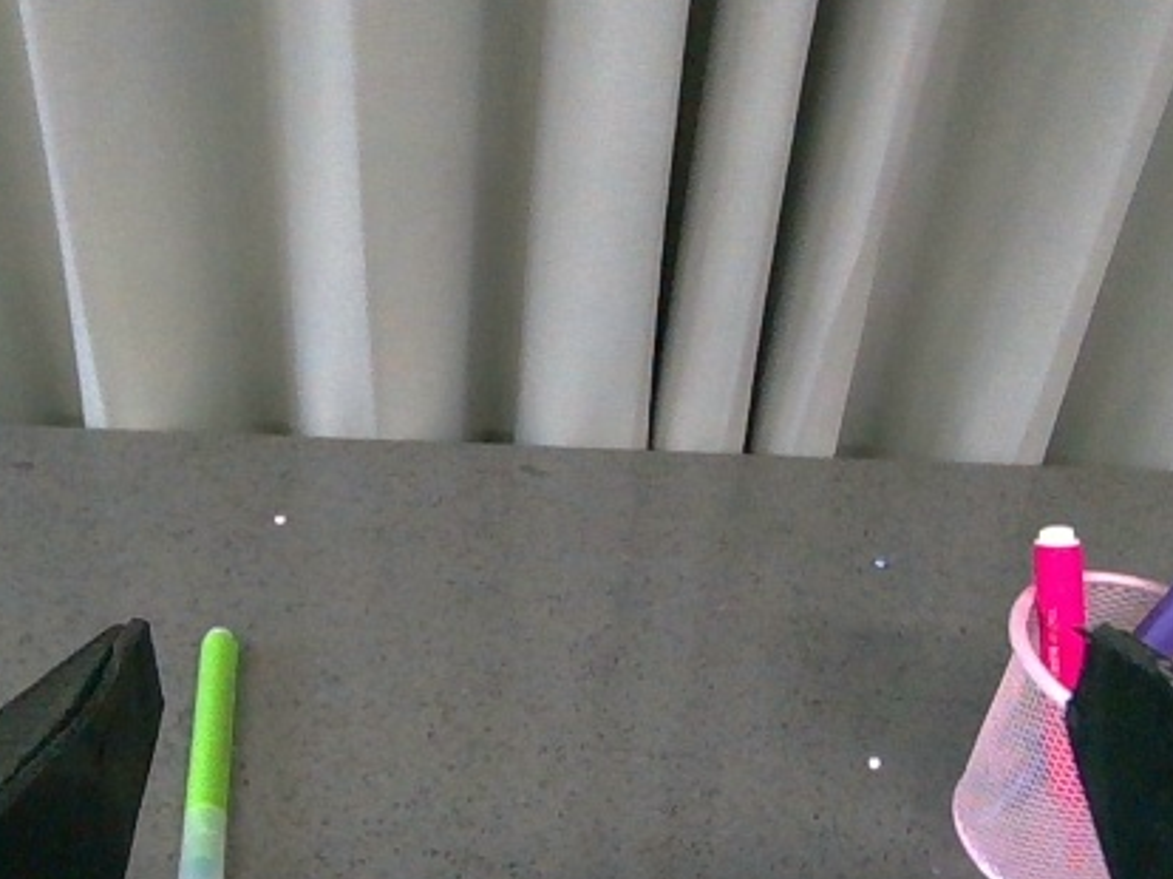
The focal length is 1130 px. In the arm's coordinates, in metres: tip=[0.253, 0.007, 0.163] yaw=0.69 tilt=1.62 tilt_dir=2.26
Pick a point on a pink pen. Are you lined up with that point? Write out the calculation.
Pink pen: at (1058, 560)
Where the gripper would land if lowered straight down: below the picture
Gap right in the picture ≈ 0.178 m
Gap up in the picture ≈ 0.227 m
Picture right, in the arm's axes = (cos(yaw), sin(yaw)) = (cos(0.69), sin(0.69)) = (0.771, 0.637)
Picture up, in the arm's axes = (-sin(yaw), cos(yaw)) = (-0.637, 0.771)
Move = gap right × picture right + gap up × picture up = 0.178 × (0.771, 0.637) + 0.227 × (-0.637, 0.771) = (-0.007, 0.288) m
Target = tip + move = (0.253, 0.007) + (-0.007, 0.288) = (0.246, 0.295) m
Length of the move = √((-0.007)² + 0.288²) = 0.288 m
Lined up (within 0.02 m)? 0.288 ≥ 0.02, so no
